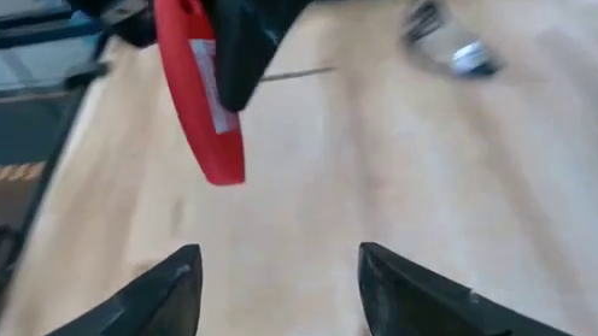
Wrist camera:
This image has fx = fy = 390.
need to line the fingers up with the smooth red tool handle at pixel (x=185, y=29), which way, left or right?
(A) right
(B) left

B

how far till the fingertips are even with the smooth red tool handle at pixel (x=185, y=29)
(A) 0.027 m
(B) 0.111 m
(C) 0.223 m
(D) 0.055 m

D

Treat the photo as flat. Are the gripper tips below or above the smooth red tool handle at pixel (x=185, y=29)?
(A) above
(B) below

B

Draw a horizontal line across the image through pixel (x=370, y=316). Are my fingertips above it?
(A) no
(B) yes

B

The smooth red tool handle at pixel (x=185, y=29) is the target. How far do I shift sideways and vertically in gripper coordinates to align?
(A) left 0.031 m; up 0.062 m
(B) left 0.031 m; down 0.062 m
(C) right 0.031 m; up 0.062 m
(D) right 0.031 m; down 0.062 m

A

